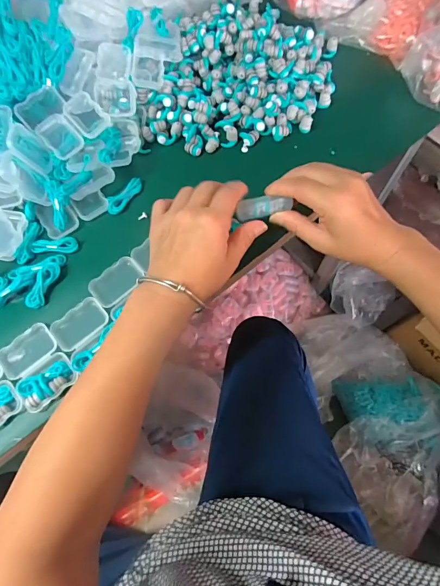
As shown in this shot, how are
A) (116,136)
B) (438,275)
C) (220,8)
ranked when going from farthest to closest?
1. (220,8)
2. (116,136)
3. (438,275)

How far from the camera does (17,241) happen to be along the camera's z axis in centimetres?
40.0

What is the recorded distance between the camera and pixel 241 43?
0.464 metres

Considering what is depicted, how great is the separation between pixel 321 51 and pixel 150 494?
2.220 ft

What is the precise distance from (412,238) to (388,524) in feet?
2.711

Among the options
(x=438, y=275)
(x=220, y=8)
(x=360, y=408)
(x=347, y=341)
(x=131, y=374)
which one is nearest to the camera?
(x=131, y=374)

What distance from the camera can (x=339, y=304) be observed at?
3.372ft

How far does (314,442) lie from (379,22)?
576mm

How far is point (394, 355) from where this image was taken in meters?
1.038

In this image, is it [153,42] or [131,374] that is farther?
[153,42]

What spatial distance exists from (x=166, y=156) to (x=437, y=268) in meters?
0.326

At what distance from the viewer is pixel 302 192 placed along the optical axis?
32.9cm

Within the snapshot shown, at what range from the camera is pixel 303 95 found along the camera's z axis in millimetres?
437

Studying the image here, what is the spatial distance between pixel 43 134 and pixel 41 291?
0.190m

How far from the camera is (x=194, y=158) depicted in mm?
447

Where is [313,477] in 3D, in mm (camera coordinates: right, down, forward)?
(116, 230, 455)

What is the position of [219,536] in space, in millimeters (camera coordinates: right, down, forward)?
(-1, 244, 364)

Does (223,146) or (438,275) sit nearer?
(438,275)

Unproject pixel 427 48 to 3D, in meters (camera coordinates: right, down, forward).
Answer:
(0.252, -0.298, 0.444)

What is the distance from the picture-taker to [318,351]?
1.011m

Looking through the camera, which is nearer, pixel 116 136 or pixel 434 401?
pixel 116 136

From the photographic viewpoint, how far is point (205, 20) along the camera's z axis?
18.36 inches

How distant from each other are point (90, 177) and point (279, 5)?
0.393 meters
